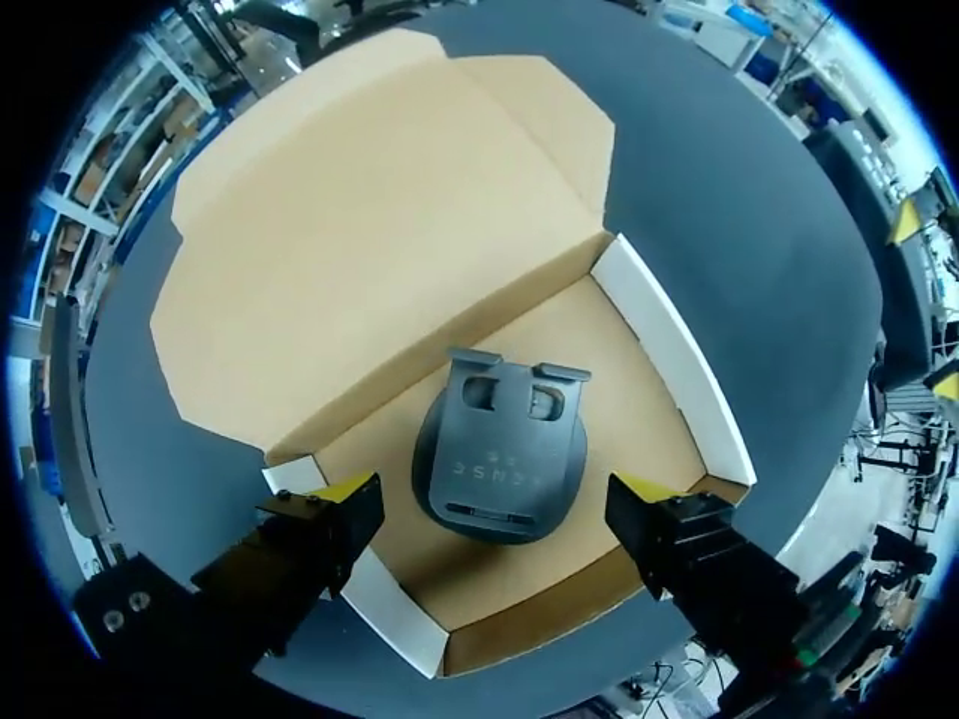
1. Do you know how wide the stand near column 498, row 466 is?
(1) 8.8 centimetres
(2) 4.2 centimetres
1
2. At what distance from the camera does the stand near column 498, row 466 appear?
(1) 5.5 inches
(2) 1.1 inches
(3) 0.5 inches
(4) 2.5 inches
1
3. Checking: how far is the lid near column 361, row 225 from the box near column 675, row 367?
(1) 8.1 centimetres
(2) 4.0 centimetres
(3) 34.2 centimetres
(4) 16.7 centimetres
4
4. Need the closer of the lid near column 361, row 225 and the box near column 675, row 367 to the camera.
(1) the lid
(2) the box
1
